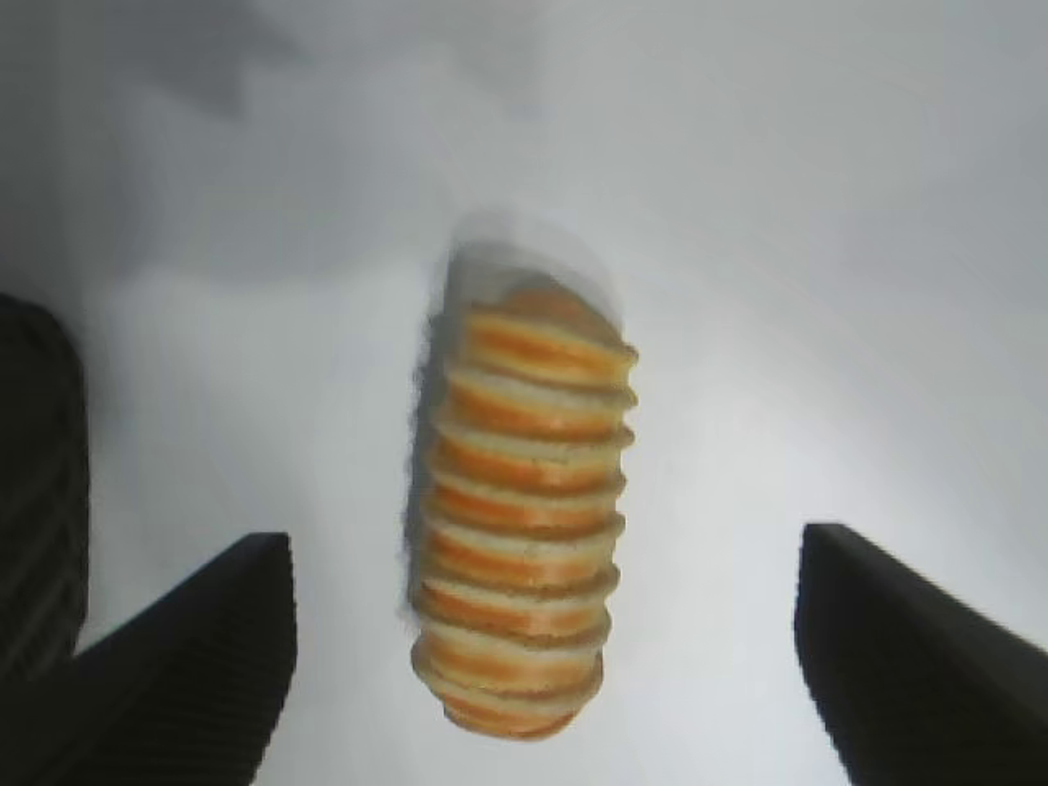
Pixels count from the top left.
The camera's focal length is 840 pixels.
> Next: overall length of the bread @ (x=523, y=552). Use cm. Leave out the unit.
11.4
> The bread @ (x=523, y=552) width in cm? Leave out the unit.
5.0
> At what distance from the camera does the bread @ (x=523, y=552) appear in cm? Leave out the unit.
19.7
